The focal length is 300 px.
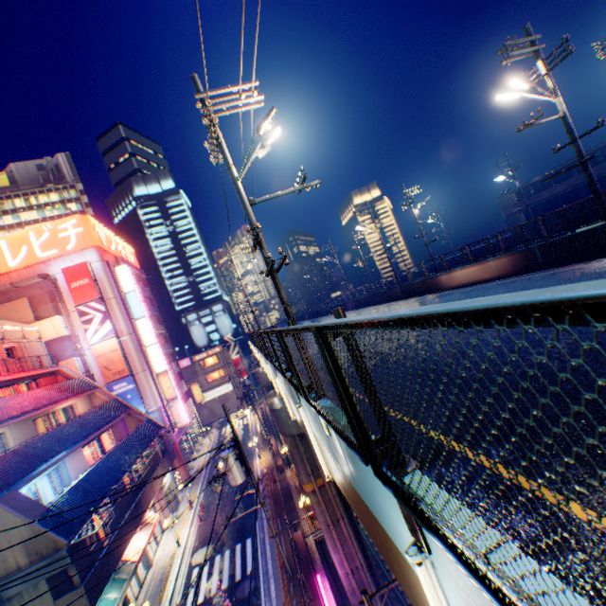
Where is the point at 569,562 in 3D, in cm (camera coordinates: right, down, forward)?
(66, 64, 75)

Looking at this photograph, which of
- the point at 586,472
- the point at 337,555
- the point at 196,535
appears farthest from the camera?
the point at 196,535

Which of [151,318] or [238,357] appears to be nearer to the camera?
[151,318]

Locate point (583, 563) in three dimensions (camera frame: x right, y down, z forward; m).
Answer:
(2.26, 2.10, 2.44)

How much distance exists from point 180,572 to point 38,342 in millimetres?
23433

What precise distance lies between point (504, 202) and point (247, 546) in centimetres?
5178

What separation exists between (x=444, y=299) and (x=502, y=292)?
4.69 metres

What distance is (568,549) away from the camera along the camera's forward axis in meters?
2.58

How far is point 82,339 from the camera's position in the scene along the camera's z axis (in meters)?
33.5

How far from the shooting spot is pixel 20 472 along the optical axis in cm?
1561

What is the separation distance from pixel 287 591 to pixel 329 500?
540cm

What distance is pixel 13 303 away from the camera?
31406mm

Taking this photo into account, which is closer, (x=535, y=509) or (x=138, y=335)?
(x=535, y=509)

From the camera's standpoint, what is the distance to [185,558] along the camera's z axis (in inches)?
859

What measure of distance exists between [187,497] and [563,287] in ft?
124

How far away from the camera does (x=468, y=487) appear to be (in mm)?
3666

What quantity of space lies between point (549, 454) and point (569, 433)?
492mm

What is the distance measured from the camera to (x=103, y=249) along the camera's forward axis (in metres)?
36.2

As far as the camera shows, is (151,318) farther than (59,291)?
Yes

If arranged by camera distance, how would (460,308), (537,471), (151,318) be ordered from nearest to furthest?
1. (460,308)
2. (537,471)
3. (151,318)

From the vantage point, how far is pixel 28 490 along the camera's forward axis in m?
17.0

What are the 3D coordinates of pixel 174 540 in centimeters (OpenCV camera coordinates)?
(-1023, 1891, 2416)

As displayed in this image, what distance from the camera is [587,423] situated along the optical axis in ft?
12.8
